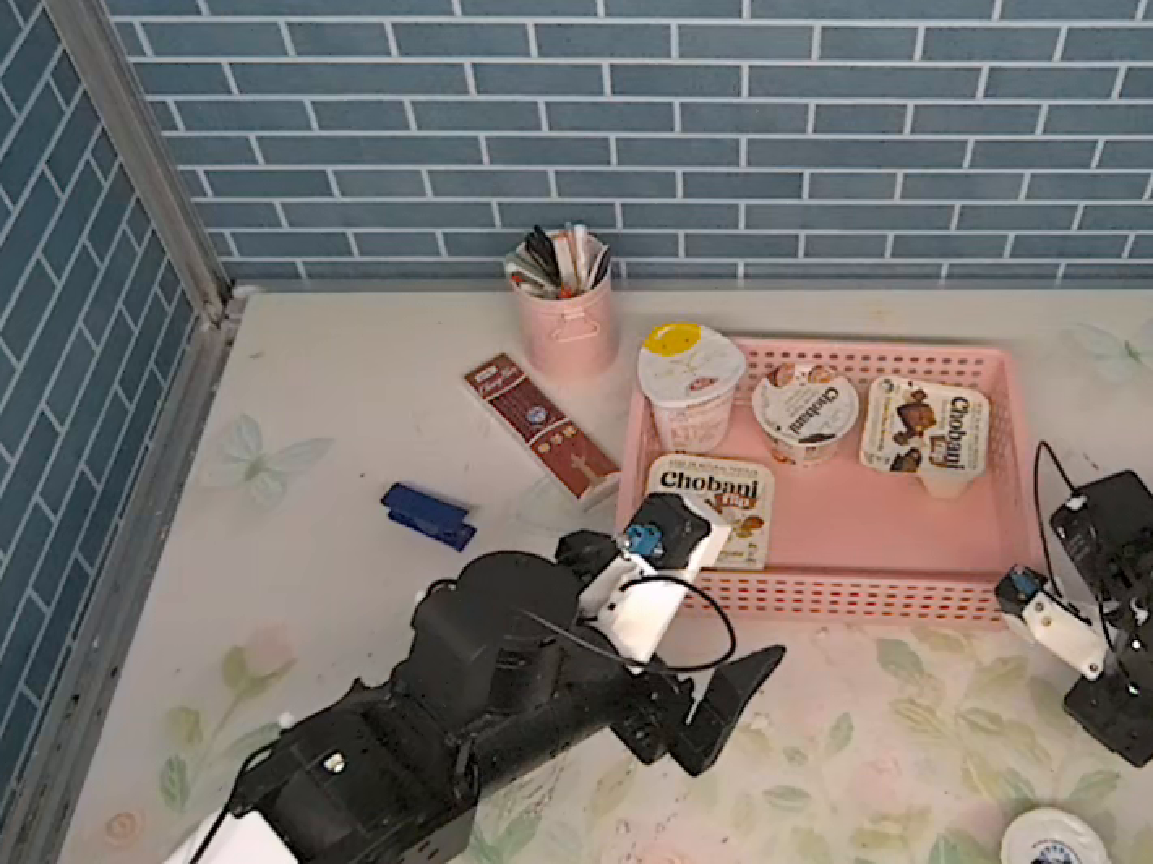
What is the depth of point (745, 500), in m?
1.010
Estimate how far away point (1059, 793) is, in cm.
89.8
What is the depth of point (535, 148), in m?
1.134
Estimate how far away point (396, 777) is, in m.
0.535
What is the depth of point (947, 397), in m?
1.084
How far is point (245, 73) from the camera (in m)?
1.071
